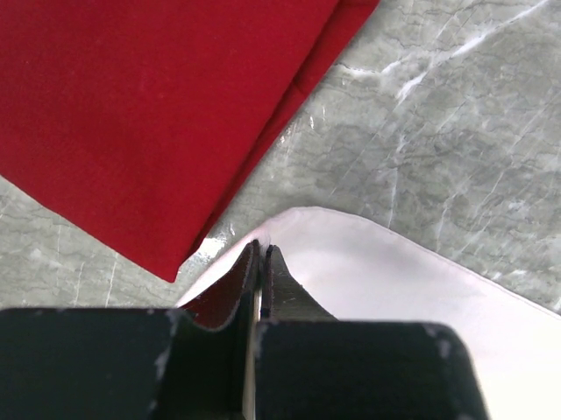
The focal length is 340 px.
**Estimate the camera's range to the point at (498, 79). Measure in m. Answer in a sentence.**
The point at (498, 79) is at a depth of 0.196m.

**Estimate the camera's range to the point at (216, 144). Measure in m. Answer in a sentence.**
The point at (216, 144) is at a depth of 0.173m.

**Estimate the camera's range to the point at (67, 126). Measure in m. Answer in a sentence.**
The point at (67, 126) is at a depth of 0.167m.

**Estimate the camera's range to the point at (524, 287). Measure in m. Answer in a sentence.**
The point at (524, 287) is at a depth of 0.219m.

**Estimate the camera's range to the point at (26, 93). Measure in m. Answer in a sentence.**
The point at (26, 93) is at a depth of 0.165m.

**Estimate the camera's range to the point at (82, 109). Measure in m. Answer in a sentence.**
The point at (82, 109) is at a depth of 0.166m.

